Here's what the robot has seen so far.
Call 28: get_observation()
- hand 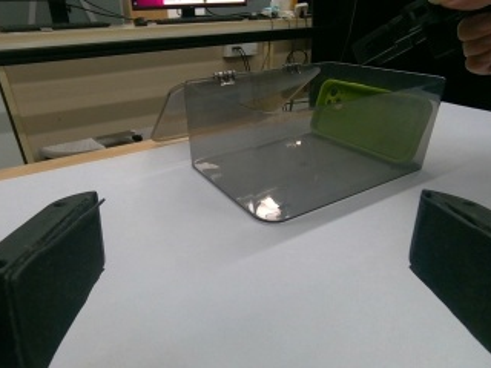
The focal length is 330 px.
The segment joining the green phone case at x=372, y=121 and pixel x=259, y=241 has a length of 5.8 inches.
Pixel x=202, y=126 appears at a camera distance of 13.3 inches.
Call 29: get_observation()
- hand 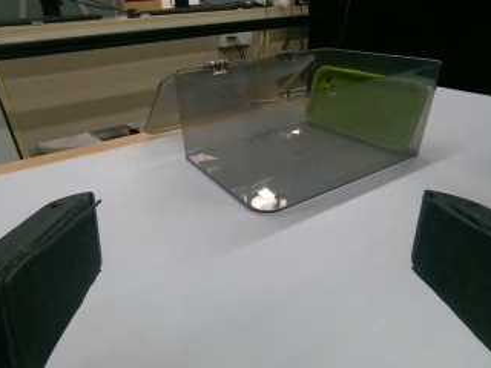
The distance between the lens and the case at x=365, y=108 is 11.7 inches.
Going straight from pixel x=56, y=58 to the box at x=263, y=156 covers 48.9 inches.
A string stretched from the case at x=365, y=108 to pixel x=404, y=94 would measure 2.0 inches.
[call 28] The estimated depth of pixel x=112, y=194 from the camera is 13.3 inches.
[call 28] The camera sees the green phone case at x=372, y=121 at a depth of 12.0 inches.
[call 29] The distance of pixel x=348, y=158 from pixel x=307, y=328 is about 6.9 inches.
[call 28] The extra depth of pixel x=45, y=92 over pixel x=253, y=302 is 38.8 inches.
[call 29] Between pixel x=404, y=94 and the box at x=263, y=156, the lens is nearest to the box at x=263, y=156.
